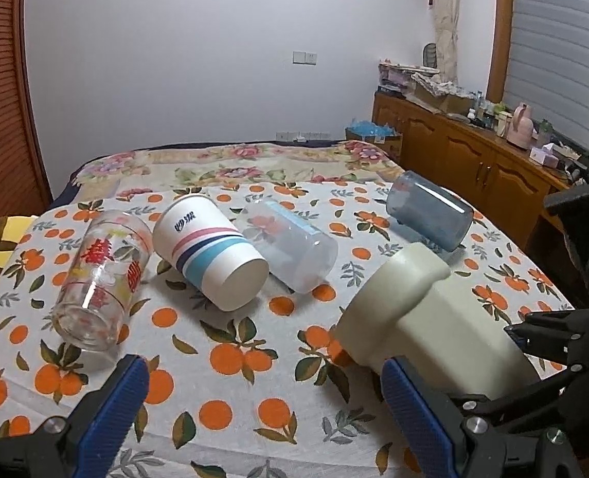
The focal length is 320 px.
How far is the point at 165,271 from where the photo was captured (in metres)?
0.275

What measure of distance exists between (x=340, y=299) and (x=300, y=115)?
2168 millimetres

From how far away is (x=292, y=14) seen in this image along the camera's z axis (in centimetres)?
175.9

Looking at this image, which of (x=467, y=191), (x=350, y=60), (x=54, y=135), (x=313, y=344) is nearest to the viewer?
(x=313, y=344)

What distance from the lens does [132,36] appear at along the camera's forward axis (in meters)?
1.510

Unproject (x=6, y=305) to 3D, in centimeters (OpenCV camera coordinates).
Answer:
(-27.5, 5.6, 20.3)

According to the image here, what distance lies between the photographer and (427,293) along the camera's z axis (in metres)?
0.163

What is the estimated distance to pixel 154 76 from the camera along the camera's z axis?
1.723 m

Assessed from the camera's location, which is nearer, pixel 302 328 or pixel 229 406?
pixel 229 406

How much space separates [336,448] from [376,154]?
1.406 metres

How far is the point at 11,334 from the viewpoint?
0.179 m

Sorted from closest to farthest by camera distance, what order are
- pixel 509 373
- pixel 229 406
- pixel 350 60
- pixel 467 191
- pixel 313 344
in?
pixel 509 373, pixel 229 406, pixel 313 344, pixel 467 191, pixel 350 60

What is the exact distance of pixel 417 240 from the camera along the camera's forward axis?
0.373 m

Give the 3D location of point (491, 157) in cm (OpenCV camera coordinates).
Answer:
(99.7, -43.4, 134.1)

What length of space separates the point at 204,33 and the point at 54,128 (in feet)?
3.953

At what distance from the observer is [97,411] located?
0.067 meters

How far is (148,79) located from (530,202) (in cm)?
225.7

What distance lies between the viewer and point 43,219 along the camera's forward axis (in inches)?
12.92

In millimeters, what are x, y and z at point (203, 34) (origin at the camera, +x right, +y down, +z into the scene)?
(-546, -1349, 1673)

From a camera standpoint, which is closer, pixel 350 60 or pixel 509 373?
pixel 509 373

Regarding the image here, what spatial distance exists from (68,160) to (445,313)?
242.4 cm

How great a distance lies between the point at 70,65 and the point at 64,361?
218.4 cm

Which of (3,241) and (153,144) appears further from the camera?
(153,144)
